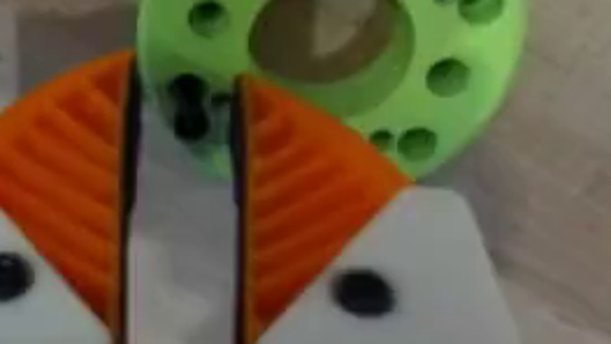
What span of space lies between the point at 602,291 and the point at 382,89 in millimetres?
104

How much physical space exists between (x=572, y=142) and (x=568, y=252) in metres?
0.035

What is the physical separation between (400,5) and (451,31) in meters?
0.013

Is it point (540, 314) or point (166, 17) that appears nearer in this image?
point (166, 17)

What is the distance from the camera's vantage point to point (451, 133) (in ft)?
0.696

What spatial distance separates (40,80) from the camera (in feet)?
0.696

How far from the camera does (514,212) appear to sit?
0.824 ft

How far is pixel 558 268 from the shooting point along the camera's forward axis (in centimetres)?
26.3

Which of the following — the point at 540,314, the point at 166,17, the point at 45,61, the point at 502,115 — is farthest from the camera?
the point at 540,314

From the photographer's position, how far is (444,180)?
0.243 metres

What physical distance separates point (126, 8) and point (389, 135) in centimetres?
7.2

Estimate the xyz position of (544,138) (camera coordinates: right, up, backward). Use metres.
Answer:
(0.062, 0.010, -0.240)

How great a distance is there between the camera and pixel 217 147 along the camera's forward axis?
21.5cm

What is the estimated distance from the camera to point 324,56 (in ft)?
0.713

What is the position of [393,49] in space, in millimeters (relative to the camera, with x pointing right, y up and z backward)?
(21, 30, -212)

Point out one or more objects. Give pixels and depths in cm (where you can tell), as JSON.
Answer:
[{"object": "green ring", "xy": [461, 68]}, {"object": "screw", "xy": [191, 108], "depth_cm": 21.1}]

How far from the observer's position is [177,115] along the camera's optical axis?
211 mm

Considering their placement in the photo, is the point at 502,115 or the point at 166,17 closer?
the point at 166,17
